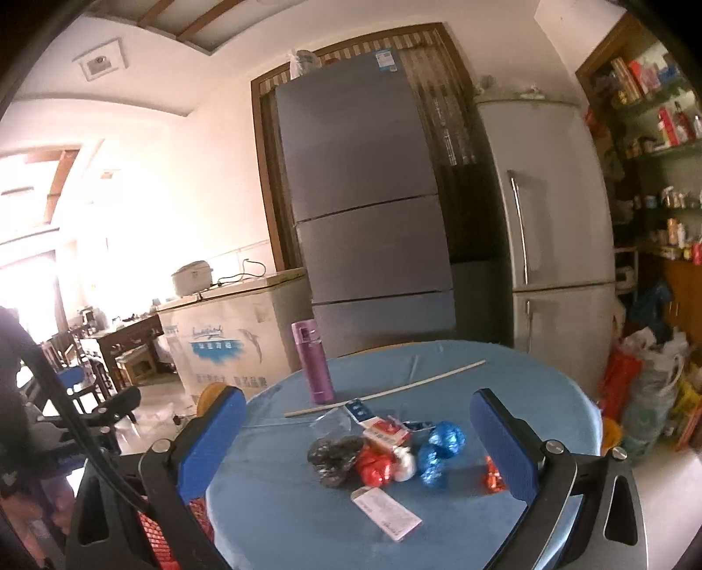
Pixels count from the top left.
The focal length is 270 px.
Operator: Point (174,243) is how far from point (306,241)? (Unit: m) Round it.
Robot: 2.03
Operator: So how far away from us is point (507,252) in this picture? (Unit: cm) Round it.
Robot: 94
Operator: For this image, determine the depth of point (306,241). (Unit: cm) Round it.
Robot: 106
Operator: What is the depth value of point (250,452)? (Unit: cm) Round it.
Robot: 50
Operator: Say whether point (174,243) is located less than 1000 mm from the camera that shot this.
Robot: no
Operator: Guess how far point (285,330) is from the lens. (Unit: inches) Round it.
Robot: 52
